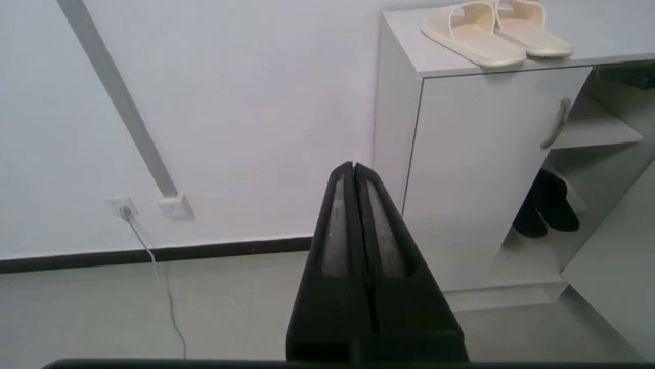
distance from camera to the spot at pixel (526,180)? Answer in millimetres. Close to 531 millimetres.
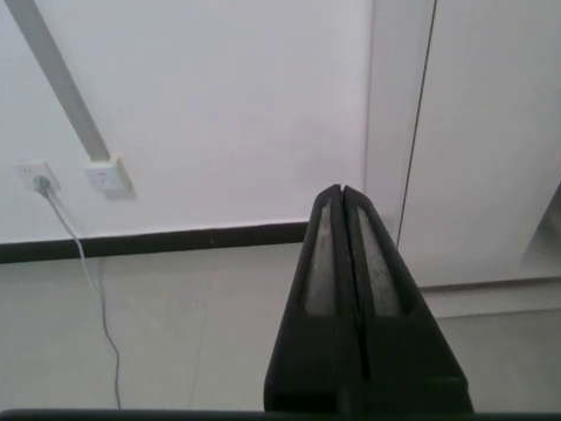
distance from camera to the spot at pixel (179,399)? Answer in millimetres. Close to 667 millimetres.
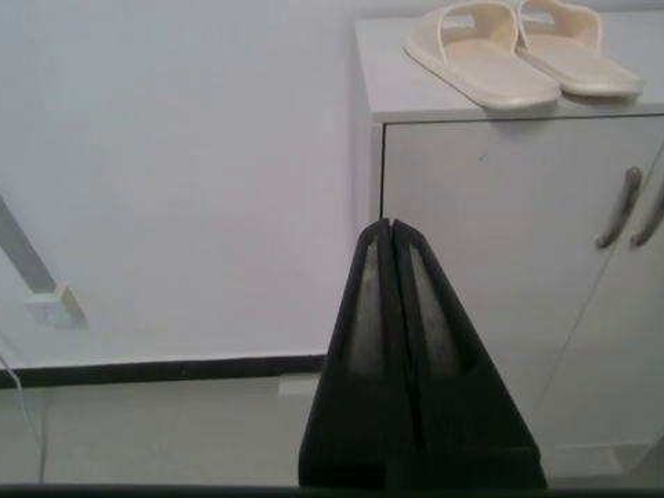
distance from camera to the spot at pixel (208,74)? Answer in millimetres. Close to 526 millimetres.
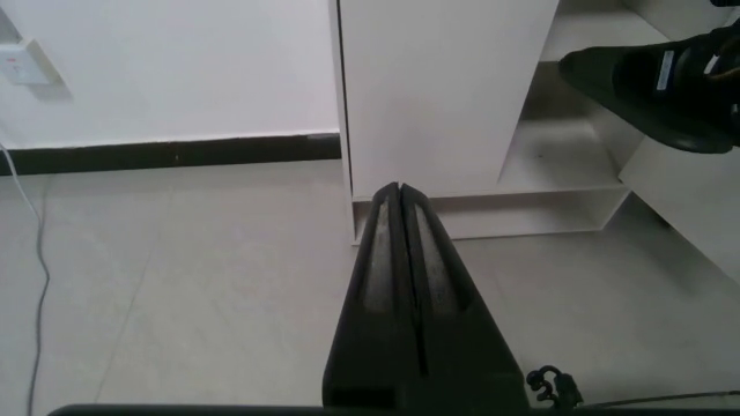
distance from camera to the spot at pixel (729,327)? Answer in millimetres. Close to 558 millimetres.
